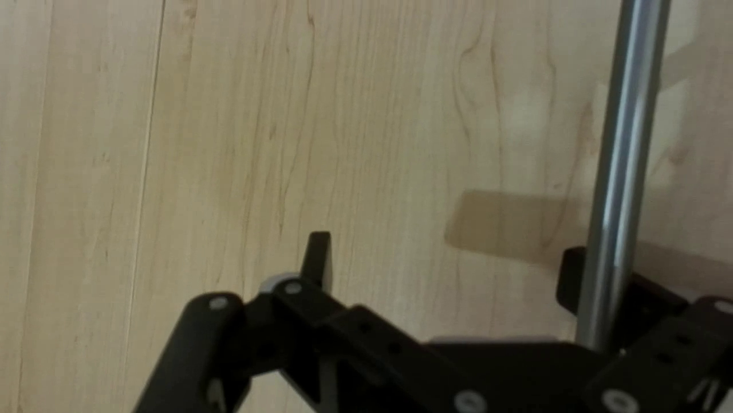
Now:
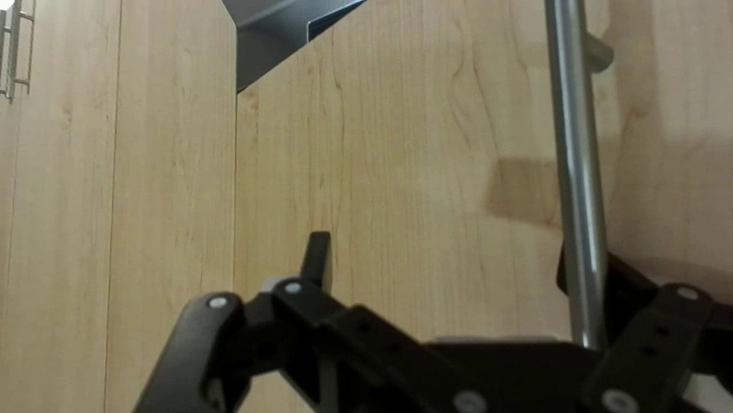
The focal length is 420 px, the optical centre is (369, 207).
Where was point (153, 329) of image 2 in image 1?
[67, 252]
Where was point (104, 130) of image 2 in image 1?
[41, 17]
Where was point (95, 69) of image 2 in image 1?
out of view
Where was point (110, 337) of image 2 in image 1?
[34, 251]
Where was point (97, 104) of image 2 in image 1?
out of view
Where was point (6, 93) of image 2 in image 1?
out of view
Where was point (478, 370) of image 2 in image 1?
on the gripper
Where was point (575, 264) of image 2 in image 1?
on the gripper
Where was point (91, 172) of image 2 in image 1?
[28, 66]
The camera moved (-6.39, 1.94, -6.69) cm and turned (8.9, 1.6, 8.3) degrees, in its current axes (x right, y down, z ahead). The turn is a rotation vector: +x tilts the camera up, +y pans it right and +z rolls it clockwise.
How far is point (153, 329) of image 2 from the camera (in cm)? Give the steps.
Match in image 1: (67, 252)
Lens distortion: small
With the camera's turn undone = (67, 252) rotated by (-8.9, -1.6, -8.3) degrees = (52, 368)
Disparity in x = 52 − 153 = -101 px
Pixels from centre = 52 − 369 = -317 px
Depth = (focal length × move right − pixels from centre × move ahead) ÷ disparity = (420 × (-6.39) − (-317) × (-6.69)) ÷ (-101) = (-2683.8 − 2120.73) ÷ (-101) = -4804.53 ÷ (-101) = 47.6 cm
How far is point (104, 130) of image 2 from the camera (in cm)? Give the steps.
Match in image 1: (41, 17)
Lens distortion: small
With the camera's turn undone = (41, 17) rotated by (-8.9, -1.6, -8.3) degrees = (19, 135)
Disparity in x = 19 − 104 = -85 px
Pixels from centre = 19 − 369 = -350 px
Depth = (focal length × move right − pixels from centre × move ahead) ÷ disparity = (420 × (-6.39) − (-350) × (-6.69)) ÷ (-85) = (-2683.8 − 2341.5) ÷ (-85) = -5025.3 ÷ (-85) = 59.1 cm
